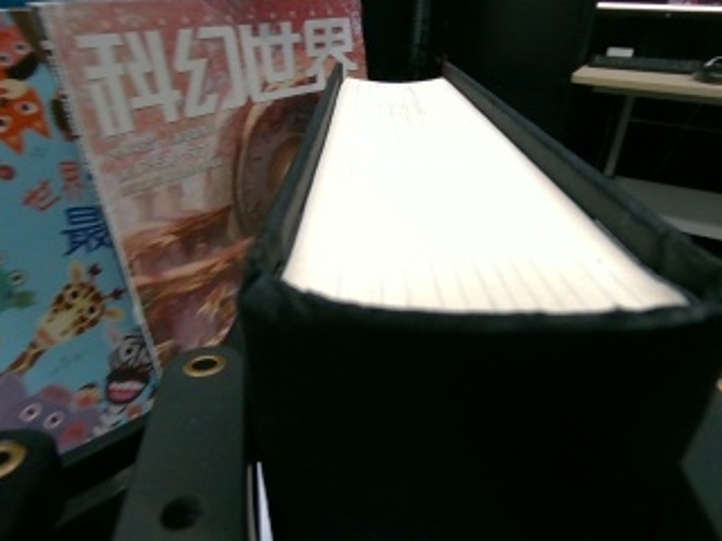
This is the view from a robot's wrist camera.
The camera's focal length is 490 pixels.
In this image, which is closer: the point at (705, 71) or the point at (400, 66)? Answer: point at (705, 71)
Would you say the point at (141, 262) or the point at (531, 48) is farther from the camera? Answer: point at (531, 48)
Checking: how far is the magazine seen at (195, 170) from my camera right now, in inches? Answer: 10.1
